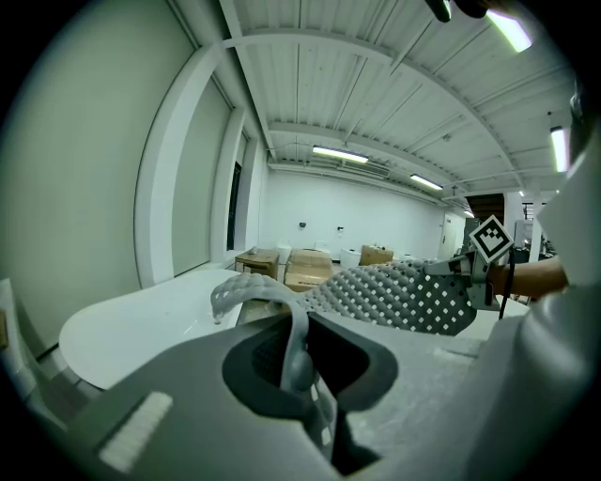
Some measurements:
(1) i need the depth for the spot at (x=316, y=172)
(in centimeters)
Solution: It's roughly 330.0 cm from the lens.
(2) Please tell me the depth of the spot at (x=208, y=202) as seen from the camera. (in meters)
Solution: I'd estimate 1.443 m.
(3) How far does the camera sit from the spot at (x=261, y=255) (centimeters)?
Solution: It's 187.0 cm away.
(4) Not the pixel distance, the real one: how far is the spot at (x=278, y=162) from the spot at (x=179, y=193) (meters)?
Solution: About 2.952 m.
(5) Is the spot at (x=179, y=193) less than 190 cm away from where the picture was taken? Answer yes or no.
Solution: Yes
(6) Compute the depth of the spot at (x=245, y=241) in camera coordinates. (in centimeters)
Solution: Looks like 241.0 cm.
